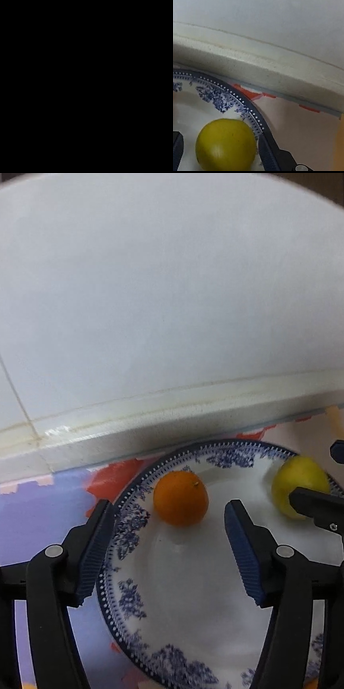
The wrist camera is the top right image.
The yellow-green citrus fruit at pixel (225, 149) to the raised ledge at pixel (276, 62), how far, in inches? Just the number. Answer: 4.0
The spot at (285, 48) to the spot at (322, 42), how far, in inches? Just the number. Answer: 1.5
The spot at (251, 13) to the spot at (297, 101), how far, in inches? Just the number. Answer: 4.1
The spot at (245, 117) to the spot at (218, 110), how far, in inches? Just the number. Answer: 1.1
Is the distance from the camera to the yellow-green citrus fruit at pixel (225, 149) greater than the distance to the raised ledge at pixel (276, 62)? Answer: No.
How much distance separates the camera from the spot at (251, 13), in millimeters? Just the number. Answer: 151
